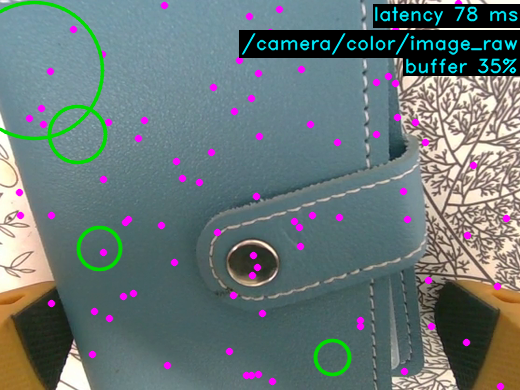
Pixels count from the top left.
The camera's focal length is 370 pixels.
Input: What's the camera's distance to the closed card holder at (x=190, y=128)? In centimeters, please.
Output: That's 7 cm.
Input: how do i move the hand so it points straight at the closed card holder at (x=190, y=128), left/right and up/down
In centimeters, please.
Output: 1 cm to the left and 5 cm up.
